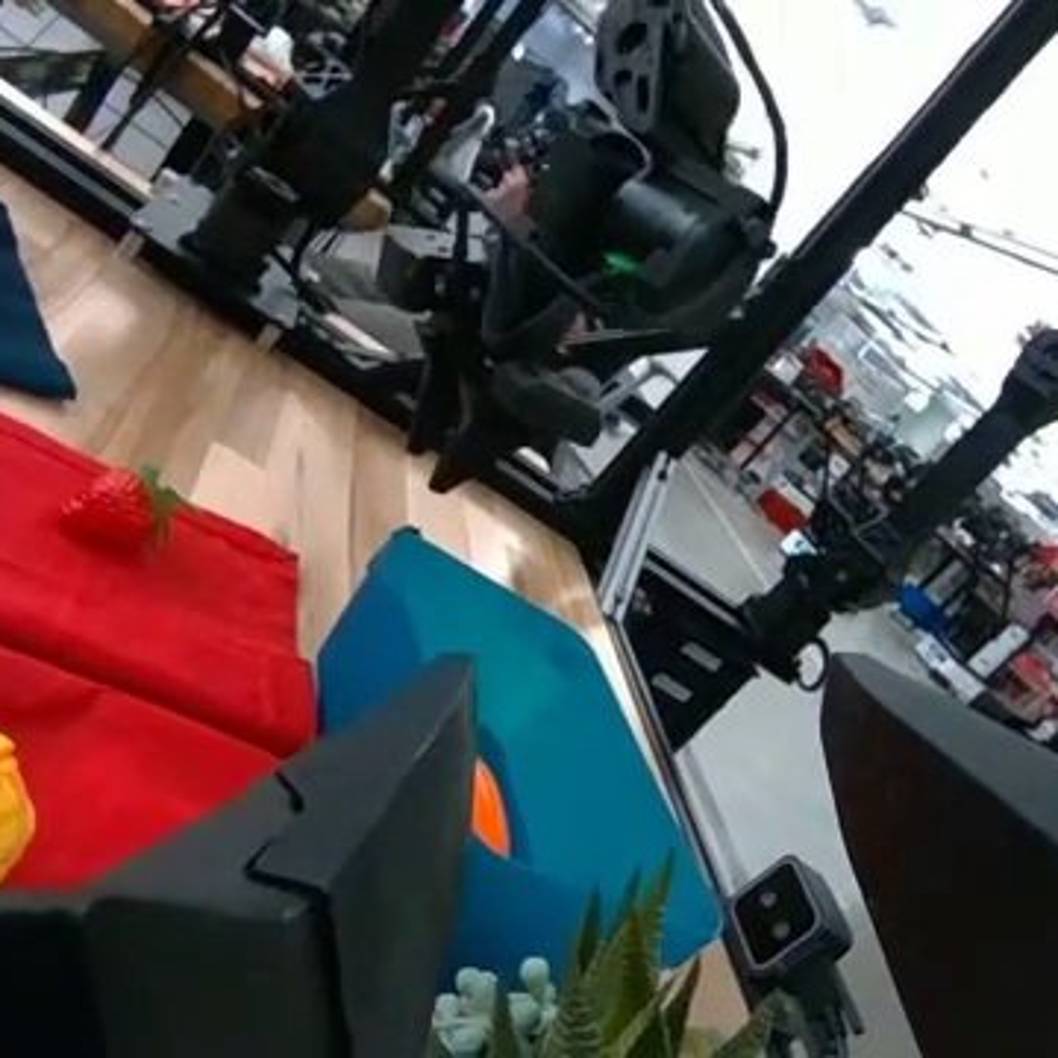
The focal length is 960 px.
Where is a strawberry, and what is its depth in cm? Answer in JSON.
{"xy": [121, 509], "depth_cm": 38.5}
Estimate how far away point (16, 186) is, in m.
0.617
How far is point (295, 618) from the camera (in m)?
0.444
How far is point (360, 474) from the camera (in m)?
0.639
